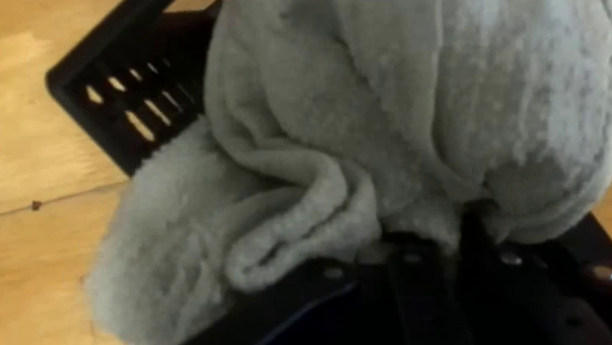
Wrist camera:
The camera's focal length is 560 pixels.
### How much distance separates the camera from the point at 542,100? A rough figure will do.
5 inches

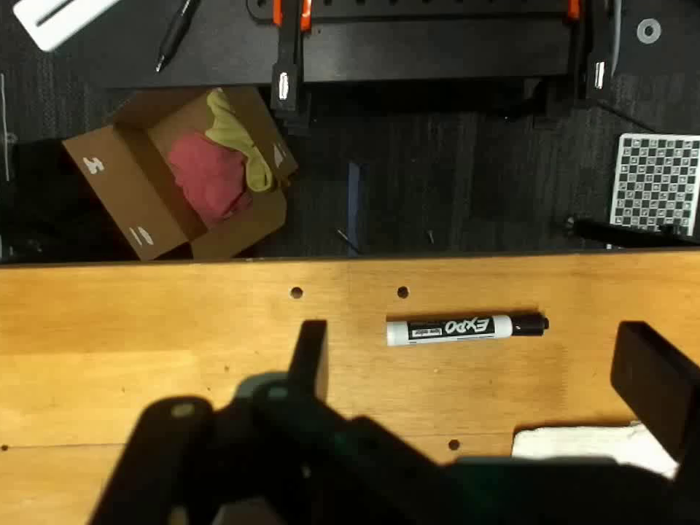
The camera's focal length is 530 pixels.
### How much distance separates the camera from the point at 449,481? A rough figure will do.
3 inches

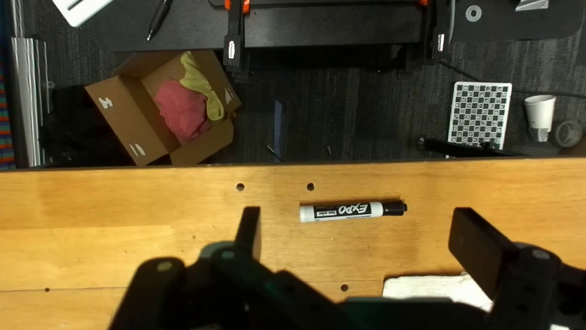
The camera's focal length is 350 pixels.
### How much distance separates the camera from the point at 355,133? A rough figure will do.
51 inches

